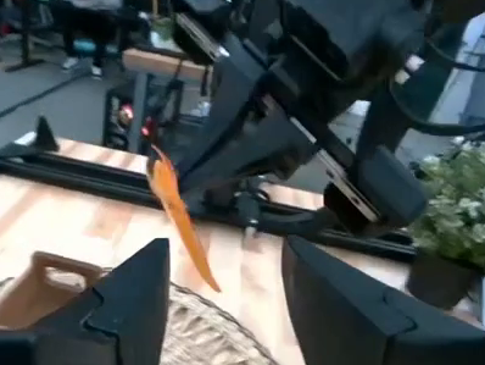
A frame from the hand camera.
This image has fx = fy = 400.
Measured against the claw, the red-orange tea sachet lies left.
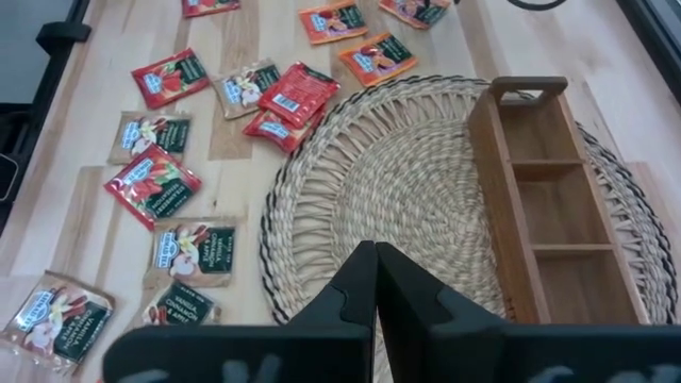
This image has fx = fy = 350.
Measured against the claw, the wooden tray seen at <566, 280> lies right.
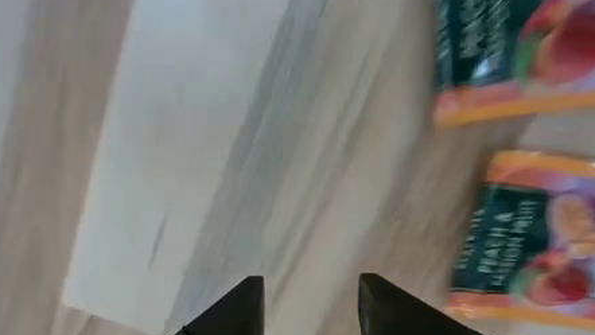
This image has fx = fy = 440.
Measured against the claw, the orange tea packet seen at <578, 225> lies right.
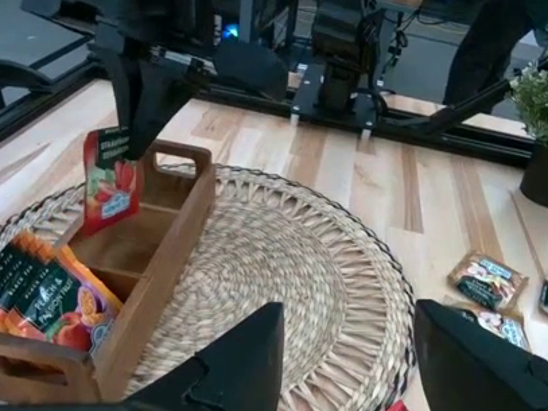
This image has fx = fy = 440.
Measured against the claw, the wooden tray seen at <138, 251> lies left.
